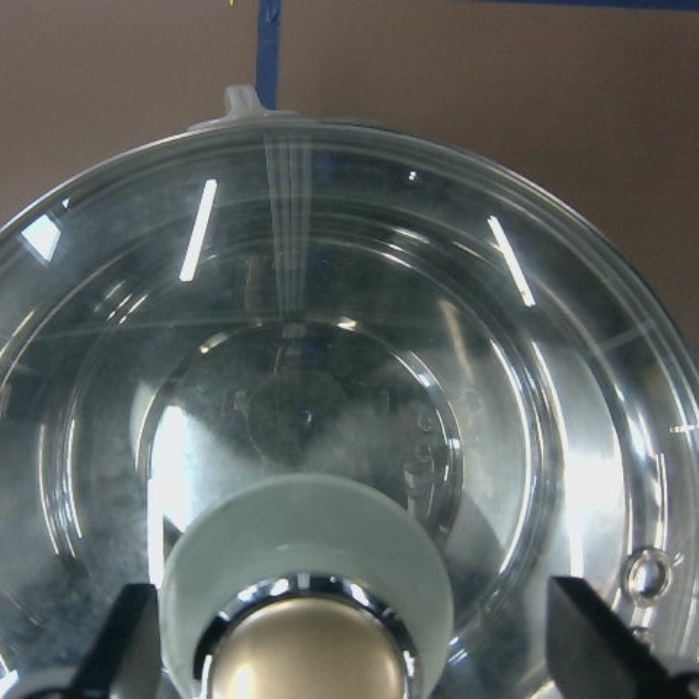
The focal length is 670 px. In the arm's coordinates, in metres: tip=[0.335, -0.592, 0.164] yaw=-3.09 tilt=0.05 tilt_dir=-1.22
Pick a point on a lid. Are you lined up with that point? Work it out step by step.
Lid: pixel (508, 356)
Going straight down, the gripper lands at: (348, 598)
Offset right in the picture ≈ 0.061 m
Offset up in the picture ≈ 0.052 m
Picture right, in the arm's axes = (cos(yaw), sin(yaw)) = (cos(-3.09), sin(-3.09)) = (-0.999, -0.052)
Picture up, in the arm's axes = (-sin(yaw), cos(yaw)) = (0.052, -0.999)
Move = offset right × picture right + offset up × picture up = 0.061 × (-0.999, -0.052) + 0.052 × (0.052, -0.999) = (-0.058, -0.055) m
Target = tip + move = (0.335, -0.592) + (-0.058, -0.055) = (0.277, -0.647) m
Length of the move = √((-0.058)² + (-0.055)²) = 0.080 m
Lined up (within 0.02 m)? 0.080 ≥ 0.02, so no
